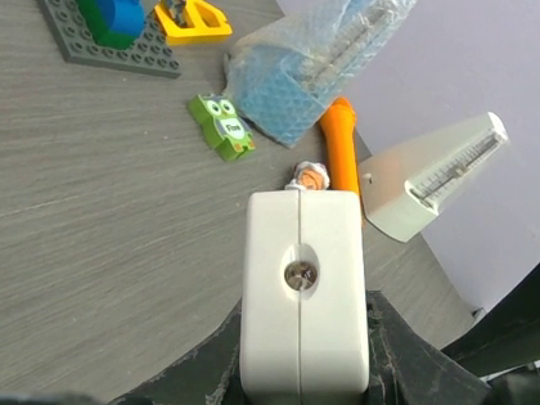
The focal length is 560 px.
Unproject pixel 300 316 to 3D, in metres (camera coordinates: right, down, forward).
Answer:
(0.005, 0.019, 0.089)

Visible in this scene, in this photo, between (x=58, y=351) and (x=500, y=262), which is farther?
(x=500, y=262)

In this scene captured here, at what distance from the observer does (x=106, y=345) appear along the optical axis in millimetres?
369

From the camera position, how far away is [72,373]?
0.344 meters

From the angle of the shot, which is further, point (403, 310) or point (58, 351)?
point (403, 310)

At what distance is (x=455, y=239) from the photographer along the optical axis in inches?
33.75

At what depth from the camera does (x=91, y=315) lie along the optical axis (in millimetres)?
373

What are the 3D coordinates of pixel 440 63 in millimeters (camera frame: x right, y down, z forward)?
(259, -210, 827)

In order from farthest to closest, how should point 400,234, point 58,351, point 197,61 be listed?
point 400,234 → point 197,61 → point 58,351

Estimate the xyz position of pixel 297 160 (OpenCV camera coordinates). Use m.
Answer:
(0.036, -0.051, 0.685)

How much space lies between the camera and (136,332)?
390 mm

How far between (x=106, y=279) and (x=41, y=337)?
65 millimetres

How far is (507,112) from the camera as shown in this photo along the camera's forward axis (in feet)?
2.588

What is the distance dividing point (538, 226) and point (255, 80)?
1.575 ft

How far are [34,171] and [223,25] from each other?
36.2 centimetres

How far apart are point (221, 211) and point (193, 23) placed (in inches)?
9.46

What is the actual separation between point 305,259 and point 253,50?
57.2cm

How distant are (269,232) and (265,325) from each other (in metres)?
0.016

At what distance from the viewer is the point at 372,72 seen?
884mm

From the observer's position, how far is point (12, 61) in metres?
0.446

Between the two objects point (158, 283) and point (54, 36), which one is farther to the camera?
point (54, 36)

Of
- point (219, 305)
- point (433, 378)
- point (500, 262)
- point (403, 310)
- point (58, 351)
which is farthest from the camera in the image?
point (500, 262)

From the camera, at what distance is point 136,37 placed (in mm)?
528
